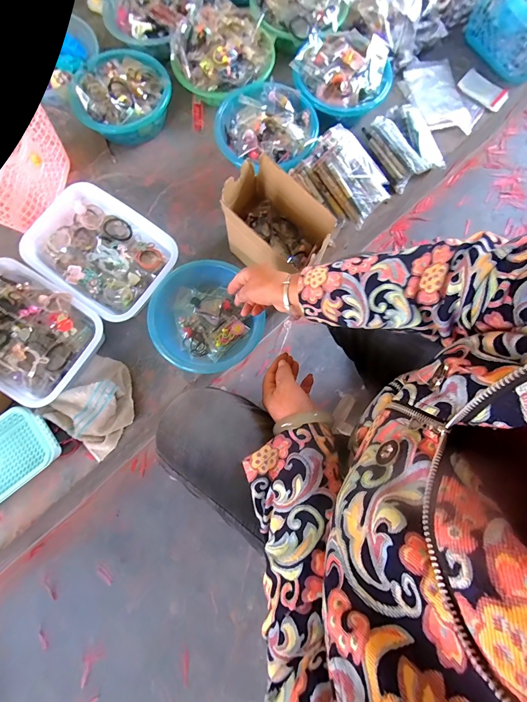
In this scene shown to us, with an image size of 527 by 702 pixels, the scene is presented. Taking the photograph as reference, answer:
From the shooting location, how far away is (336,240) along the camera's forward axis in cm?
70.6

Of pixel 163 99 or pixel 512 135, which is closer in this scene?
pixel 163 99

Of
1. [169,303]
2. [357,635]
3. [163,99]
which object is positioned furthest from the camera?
[163,99]

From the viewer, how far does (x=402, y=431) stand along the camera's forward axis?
0.826 ft

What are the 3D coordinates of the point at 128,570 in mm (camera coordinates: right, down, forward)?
(-328, 535, 754)

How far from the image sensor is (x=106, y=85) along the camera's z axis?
67.6 centimetres

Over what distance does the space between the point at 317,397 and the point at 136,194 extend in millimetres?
694

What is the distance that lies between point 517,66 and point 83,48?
43.03 inches

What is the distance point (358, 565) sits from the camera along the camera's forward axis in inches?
8.43

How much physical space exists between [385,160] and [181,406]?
2.374ft

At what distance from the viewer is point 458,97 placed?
81.8 cm

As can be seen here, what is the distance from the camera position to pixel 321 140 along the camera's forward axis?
2.172 feet

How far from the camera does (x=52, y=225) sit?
2.153 ft

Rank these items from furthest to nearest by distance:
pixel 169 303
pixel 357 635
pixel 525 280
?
pixel 169 303 > pixel 525 280 > pixel 357 635

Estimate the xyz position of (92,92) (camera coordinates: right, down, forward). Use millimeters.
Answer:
(-382, -578, 693)

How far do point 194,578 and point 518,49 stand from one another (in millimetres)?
1507

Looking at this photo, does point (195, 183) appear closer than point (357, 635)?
No

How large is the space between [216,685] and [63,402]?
2.359ft

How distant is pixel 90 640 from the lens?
2.378ft

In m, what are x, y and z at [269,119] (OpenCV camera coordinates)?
(0.013, -0.506, 0.679)

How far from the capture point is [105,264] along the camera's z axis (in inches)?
25.09
